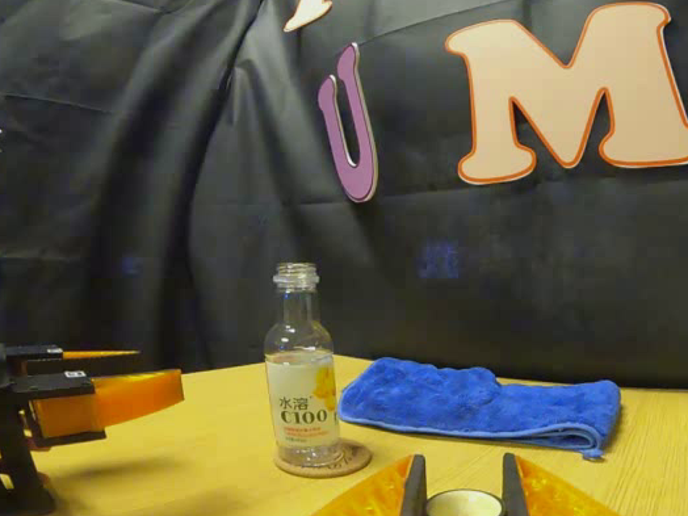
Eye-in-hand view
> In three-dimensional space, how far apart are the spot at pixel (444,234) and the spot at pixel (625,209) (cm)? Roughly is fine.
Approx. 30 cm
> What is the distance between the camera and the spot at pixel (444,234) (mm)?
Approx. 688 mm
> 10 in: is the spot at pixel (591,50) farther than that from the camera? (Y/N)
Y
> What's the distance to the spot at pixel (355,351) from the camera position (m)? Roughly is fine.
Approx. 0.85 m
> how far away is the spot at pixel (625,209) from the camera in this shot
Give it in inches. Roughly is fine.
Approx. 19 in
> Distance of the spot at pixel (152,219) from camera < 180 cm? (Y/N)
Y
